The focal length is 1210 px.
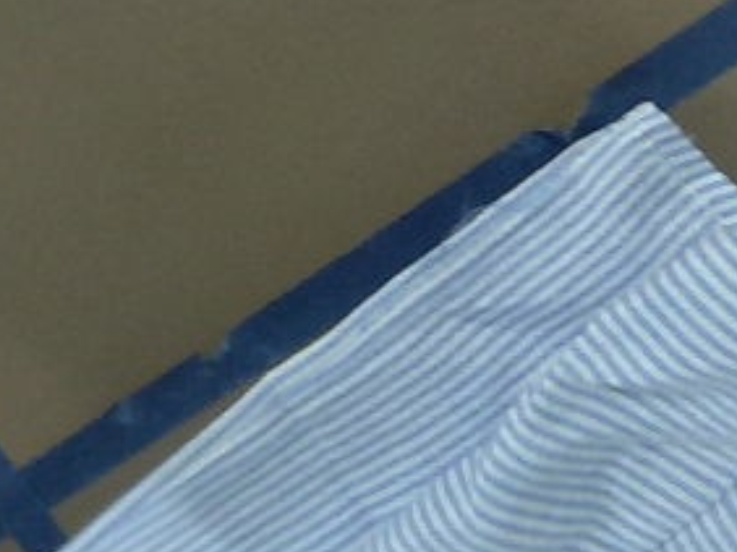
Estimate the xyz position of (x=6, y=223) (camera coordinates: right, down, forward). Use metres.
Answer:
(-0.067, -0.010, 0.228)

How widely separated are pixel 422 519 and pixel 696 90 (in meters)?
0.087

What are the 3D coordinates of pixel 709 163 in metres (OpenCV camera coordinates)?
(0.055, -0.018, 0.193)

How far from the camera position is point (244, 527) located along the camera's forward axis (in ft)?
0.736

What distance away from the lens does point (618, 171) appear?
0.626ft

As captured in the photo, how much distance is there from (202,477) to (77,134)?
66mm

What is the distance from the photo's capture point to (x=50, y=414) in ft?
0.779

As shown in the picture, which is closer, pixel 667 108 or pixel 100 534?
pixel 667 108

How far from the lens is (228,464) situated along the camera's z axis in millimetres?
221

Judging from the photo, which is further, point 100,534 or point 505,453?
point 100,534

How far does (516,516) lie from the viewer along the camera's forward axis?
0.675 feet

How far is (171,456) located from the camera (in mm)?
235

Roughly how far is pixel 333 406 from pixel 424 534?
0.027 metres

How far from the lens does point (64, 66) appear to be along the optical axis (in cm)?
21.7

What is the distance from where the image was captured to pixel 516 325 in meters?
0.200

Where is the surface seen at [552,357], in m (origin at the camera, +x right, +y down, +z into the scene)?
(0.030, 0.013, 0.200)

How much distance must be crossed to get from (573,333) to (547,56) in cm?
4.6

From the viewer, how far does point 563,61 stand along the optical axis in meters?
0.199

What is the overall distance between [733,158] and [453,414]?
6.4 cm

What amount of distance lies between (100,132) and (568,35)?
3.37 inches
